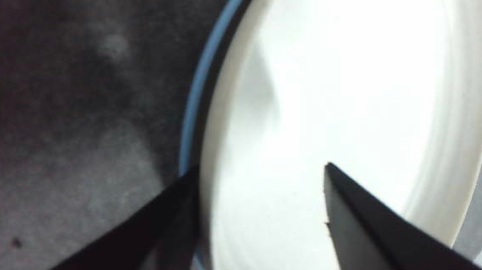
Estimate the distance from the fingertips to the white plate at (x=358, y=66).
Approximately 0.082 m.
